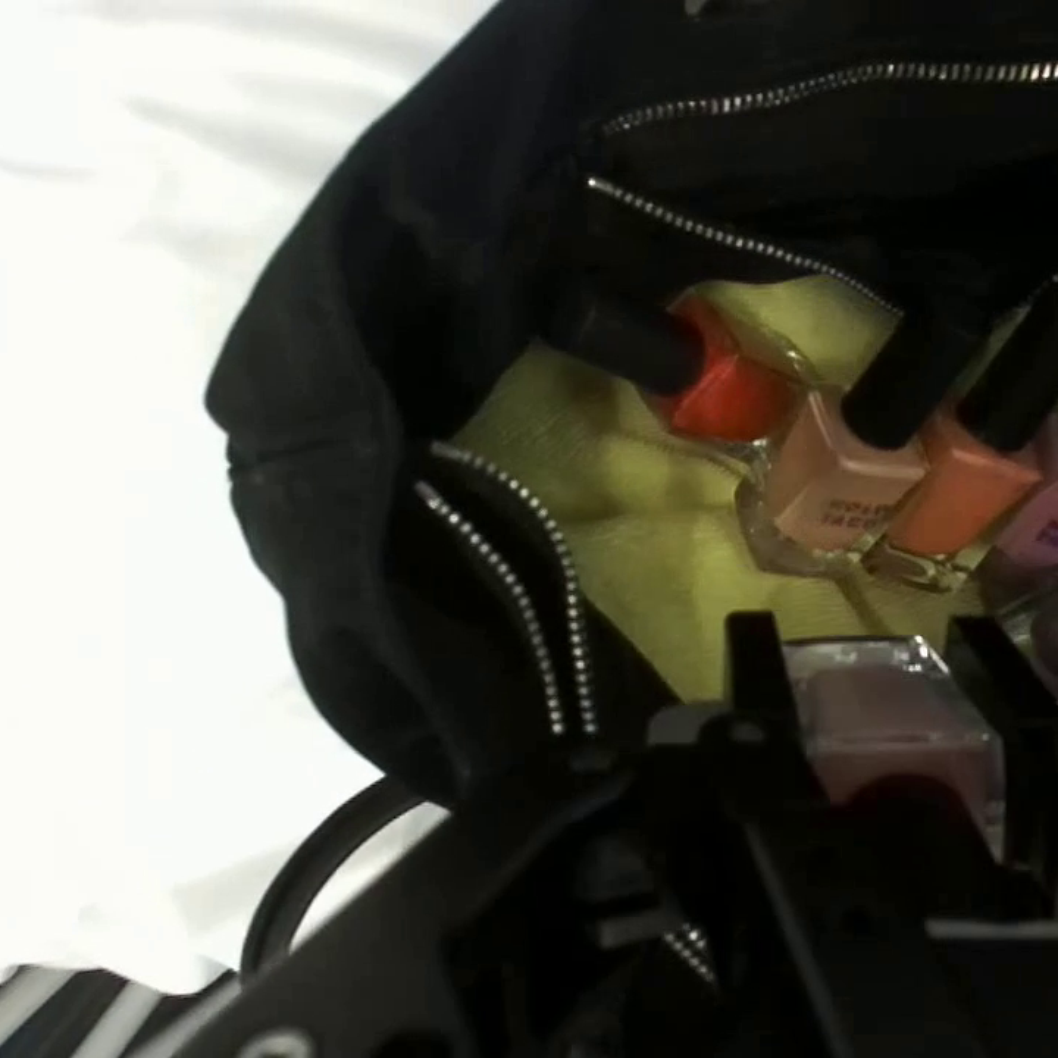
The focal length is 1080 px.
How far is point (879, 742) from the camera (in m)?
0.138
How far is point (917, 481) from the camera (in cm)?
25.1
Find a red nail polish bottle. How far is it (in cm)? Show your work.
Pixel: (714, 369)
Opposite edges: (651, 406), (705, 299)
Apparent span = √((705 − 651)² + (406 − 299)²) = 120 px
True span ≈ 2.9 cm
Distance = focal length × true span / apparent span = 1080 × 2.9 / 120 = 26.1 cm
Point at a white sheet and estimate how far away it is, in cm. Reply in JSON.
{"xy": [36, 758], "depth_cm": 37.9}
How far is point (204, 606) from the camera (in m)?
0.348
